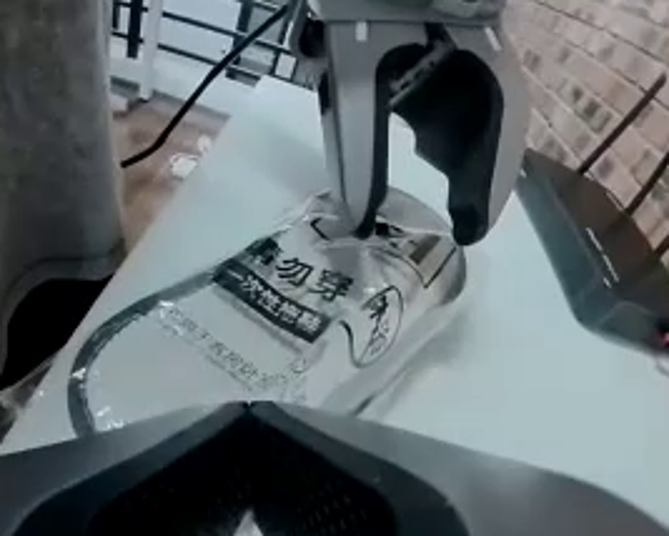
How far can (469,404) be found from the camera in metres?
0.232

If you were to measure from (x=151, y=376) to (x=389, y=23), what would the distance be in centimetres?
19.9

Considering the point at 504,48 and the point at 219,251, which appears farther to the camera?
the point at 219,251

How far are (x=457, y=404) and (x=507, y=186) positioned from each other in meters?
0.130

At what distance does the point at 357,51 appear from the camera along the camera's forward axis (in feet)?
0.512

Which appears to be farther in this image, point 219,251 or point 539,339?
point 539,339

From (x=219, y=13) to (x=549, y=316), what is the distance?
189.1 centimetres

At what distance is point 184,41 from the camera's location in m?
1.587

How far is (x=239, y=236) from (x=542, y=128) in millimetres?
905

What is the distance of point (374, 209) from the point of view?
16.6cm

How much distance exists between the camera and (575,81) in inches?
30.34

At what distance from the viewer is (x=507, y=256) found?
35.8 cm

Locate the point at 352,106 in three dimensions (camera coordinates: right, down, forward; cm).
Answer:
(1.0, -7.0, 15.8)

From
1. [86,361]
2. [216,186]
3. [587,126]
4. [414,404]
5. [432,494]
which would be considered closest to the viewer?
[432,494]

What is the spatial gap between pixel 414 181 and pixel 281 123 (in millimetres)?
149

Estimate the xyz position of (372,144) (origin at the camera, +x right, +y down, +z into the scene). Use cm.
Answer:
(1.8, -5.4, 16.2)

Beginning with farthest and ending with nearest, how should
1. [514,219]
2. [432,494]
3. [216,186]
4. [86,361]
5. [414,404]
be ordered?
[514,219] > [216,186] > [414,404] > [86,361] > [432,494]

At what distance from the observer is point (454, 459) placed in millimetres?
75

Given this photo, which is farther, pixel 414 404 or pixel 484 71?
pixel 414 404

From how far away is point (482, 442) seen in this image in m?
0.218

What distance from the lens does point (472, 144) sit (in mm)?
190

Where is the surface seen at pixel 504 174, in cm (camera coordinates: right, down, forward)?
(8.4, -4.3, 17.9)

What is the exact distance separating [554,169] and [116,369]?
0.516m
